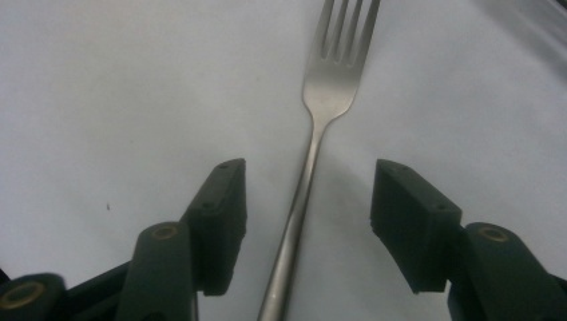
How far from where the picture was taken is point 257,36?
0.131 metres

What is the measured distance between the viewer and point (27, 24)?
0.453ft

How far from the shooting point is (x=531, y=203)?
0.124 metres

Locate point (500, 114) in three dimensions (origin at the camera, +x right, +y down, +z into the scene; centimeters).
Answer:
(9.4, -2.0, 12.4)

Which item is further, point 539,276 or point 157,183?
point 157,183

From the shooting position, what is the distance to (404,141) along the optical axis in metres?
0.127

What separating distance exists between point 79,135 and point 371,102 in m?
0.137

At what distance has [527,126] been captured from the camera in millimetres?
124

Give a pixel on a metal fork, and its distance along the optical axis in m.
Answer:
(310, 165), 0.130 m

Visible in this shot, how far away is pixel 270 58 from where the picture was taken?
0.131 meters

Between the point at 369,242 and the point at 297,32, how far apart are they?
0.099 metres

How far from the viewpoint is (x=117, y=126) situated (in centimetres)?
13.6

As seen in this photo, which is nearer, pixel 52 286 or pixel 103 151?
pixel 52 286

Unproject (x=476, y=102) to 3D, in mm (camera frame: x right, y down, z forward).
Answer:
(84, -26, 125)

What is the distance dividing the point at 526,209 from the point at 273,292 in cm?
11.6

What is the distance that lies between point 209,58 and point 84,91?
6.2 cm

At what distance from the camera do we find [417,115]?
0.127 m
